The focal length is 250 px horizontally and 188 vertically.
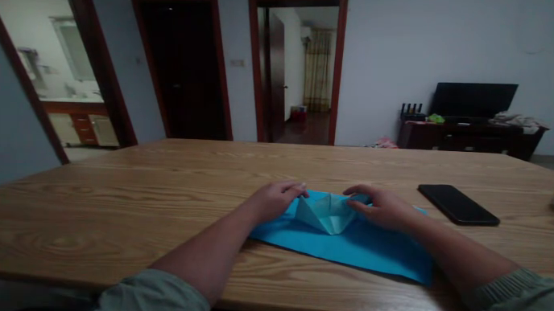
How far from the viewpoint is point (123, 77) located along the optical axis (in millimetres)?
2322

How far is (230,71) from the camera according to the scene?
2.471 metres

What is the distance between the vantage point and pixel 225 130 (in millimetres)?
2793

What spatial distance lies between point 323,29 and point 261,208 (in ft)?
17.544

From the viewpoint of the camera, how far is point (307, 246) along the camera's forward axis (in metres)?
0.363

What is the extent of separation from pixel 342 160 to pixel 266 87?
7.004 ft

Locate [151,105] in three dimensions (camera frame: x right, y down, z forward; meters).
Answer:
(-1.263, -0.677, 2.749)

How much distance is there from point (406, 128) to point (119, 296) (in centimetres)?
250.9

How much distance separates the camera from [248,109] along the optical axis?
2.638m

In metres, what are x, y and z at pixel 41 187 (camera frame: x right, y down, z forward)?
(-0.507, 0.094, 0.598)

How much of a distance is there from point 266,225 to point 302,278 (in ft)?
0.438

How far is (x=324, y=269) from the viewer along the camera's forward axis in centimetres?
31.5

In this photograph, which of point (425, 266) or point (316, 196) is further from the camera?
point (316, 196)

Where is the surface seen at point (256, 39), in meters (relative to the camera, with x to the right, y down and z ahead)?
(-0.176, -1.439, 2.441)

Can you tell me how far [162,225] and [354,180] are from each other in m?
0.420

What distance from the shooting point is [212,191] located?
56.0 centimetres

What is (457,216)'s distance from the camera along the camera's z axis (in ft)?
1.367

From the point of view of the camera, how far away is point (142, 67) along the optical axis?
2.555 m

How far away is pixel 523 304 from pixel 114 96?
2804 millimetres
